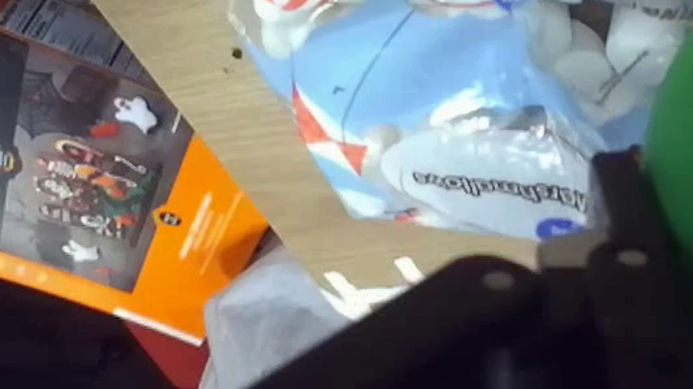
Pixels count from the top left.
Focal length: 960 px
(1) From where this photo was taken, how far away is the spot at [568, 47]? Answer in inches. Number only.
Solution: 12.2
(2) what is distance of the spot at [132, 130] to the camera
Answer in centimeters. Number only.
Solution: 73.0
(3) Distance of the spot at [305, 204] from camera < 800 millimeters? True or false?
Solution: True
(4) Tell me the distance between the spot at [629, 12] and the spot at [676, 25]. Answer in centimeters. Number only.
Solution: 1.5
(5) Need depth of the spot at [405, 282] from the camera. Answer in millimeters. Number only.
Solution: 571
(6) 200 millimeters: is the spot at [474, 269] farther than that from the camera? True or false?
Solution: False
